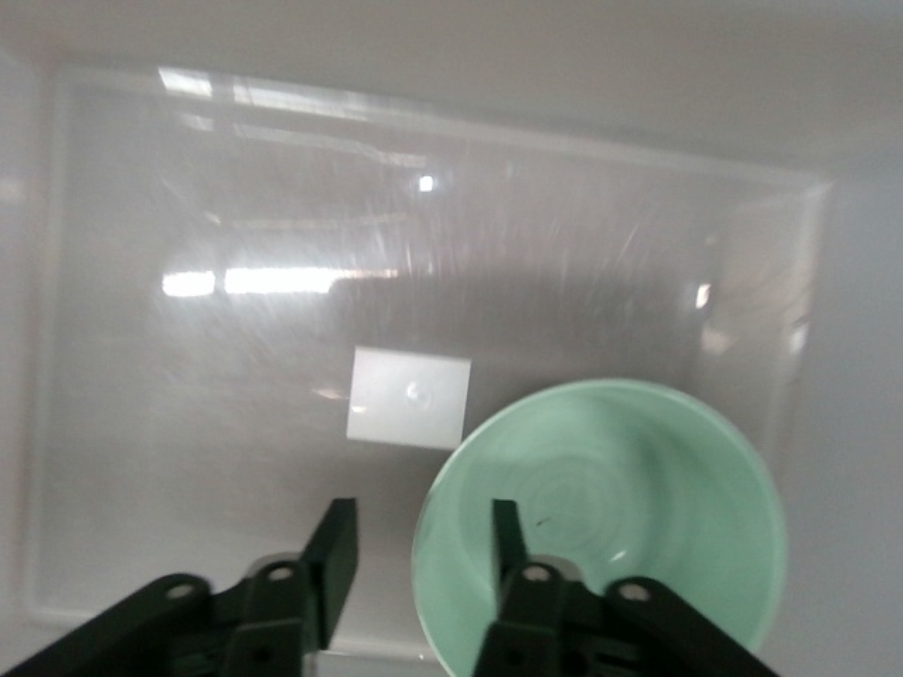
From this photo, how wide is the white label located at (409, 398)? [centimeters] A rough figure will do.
About 4 centimeters
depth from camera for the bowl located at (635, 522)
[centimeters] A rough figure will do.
About 22 centimeters
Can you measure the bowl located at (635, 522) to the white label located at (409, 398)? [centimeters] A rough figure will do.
About 11 centimeters
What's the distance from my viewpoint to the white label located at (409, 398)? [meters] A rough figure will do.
About 0.21 meters
